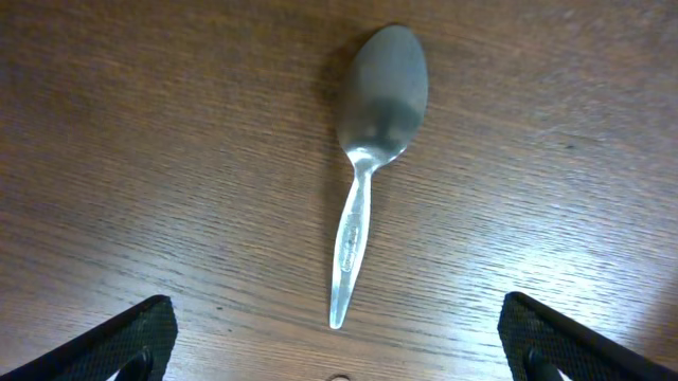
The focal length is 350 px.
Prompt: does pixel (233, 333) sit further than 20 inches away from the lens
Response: no

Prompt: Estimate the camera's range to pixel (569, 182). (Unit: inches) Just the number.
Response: 5.1

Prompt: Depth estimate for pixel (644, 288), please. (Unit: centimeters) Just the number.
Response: 15.1

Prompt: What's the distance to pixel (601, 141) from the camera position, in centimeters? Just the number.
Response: 12.3

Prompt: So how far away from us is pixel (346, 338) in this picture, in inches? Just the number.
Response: 6.6

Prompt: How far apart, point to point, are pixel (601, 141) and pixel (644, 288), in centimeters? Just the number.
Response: 7.9

